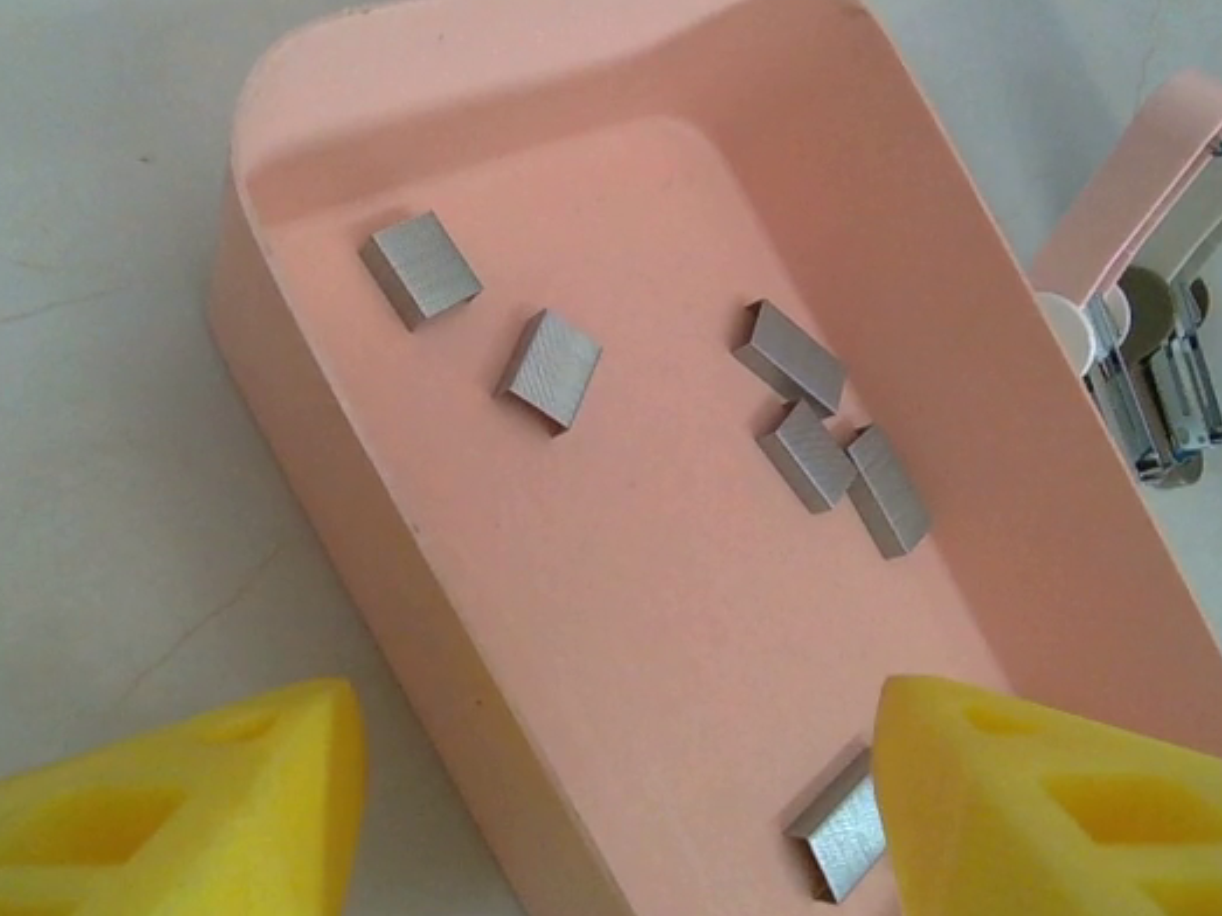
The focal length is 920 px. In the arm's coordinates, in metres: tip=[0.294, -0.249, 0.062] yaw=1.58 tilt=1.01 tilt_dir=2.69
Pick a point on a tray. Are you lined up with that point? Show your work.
Tray: at (393, 594)
Spot straight below the gripper: (470, 737)
Offset right in the image ~ -0.017 m
Offset up in the image ~ 0.014 m
Image right, in the arm's axes = (cos(yaw), sin(yaw)) = (cos(1.58), sin(1.58)) = (-0.009, 1.000)
Image up, in the arm's axes = (-sin(yaw), cos(yaw)) = (-1.000, -0.009)
Move = offset right * image right + offset up * image up = -0.017 * (-0.009, 1.000) + 0.014 * (-1.000, -0.009) = (-0.014, -0.017) m
New position = tip + move = (0.294, -0.249) + (-0.014, -0.017) = (0.280, -0.266) m
Length of the move = sqrt((-0.014)**2 + (-0.017)**2) = 0.022 m
Lined up (within 0.02 m)? 0.022 >= 0.02, so no
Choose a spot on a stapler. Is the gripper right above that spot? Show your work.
Stapler: at (1155, 337)
Spot straight below the gripper: (470, 737)
Offset right in the image ~ 0.201 m
Offset up in the image ~ 0.107 m
Image right, in the arm's axes = (cos(yaw), sin(yaw)) = (cos(1.58), sin(1.58)) = (-0.009, 1.000)
Image up, in the arm's axes = (-sin(yaw), cos(yaw)) = (-1.000, -0.009)
Move = offset right * image right + offset up * image up = 0.201 * (-0.009, 1.000) + 0.107 * (-1.000, -0.009) = (-0.109, 0.200) m
New position = tip + move = (0.294, -0.249) + (-0.109, 0.200) = (0.185, -0.049) m
Length of the move = sqrt((-0.109)**2 + 0.200**2) = 0.228 m
Lined up (within 0.02 m)? 0.228 >= 0.02, so no
